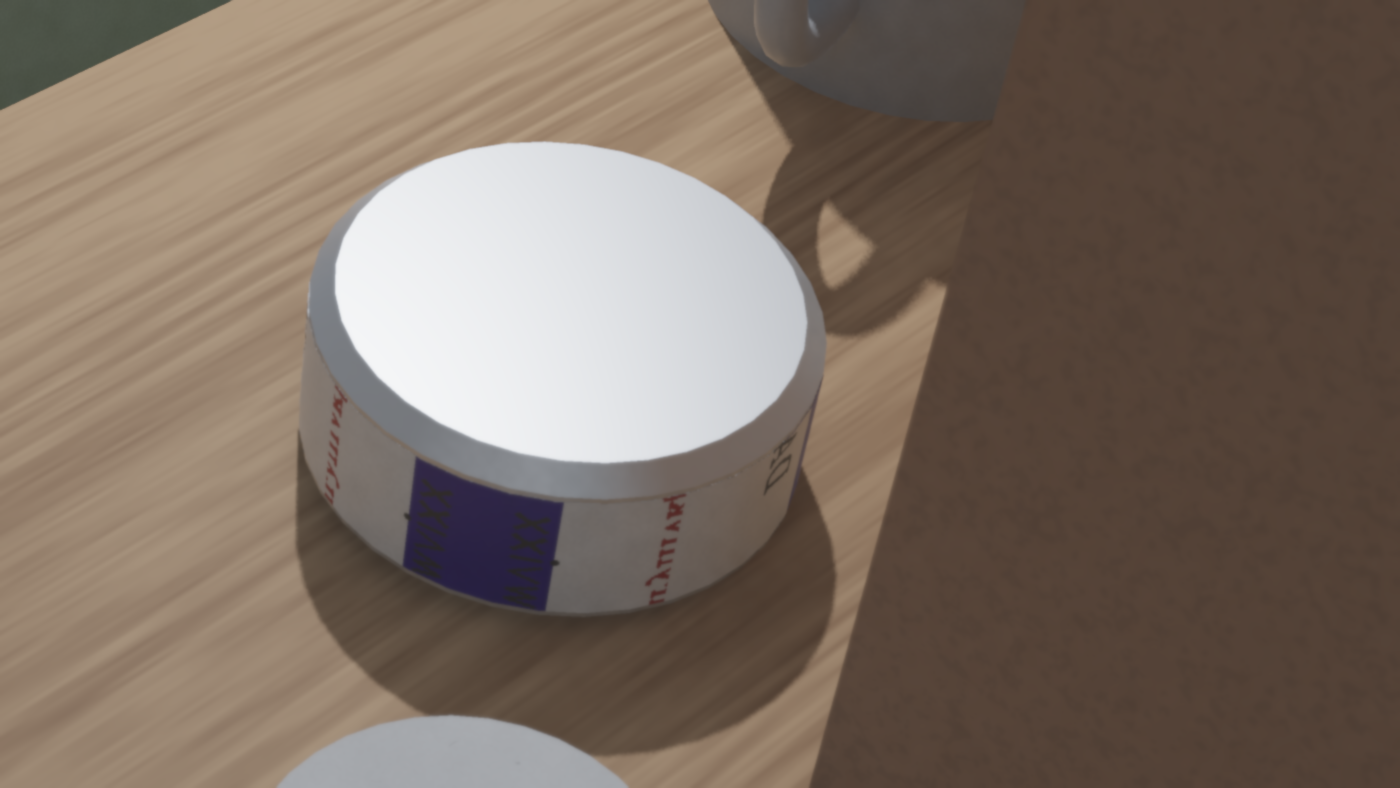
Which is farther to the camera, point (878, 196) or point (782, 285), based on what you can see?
point (878, 196)

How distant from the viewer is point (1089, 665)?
39.6 centimetres

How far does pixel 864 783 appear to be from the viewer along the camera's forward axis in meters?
0.438

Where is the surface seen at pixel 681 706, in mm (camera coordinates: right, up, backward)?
(-3, -49, -479)

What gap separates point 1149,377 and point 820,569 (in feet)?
0.483

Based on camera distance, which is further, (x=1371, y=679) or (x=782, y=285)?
(x=782, y=285)

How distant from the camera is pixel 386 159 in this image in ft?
1.851

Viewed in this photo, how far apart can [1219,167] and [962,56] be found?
24.8 centimetres

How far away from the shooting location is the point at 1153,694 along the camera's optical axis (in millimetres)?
391

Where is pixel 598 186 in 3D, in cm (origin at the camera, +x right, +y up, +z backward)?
(-1.7, 3.5, -51.3)

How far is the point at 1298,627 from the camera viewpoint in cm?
36.9

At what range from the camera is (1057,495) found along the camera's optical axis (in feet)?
1.261

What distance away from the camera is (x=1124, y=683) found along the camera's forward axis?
0.393 m

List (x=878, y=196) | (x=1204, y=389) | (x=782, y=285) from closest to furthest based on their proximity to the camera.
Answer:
(x=1204, y=389) < (x=782, y=285) < (x=878, y=196)

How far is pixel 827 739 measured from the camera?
43.8 centimetres

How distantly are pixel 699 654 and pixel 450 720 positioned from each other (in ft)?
0.185

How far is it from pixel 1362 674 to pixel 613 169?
192 mm

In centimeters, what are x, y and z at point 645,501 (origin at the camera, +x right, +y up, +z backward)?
(-0.8, -1.7, -46.8)

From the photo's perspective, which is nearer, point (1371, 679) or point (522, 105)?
point (1371, 679)

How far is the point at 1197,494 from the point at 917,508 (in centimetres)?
4.6

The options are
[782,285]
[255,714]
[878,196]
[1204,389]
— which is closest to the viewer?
[1204,389]

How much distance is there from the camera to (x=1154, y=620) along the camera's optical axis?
0.384m

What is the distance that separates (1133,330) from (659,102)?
0.239 m
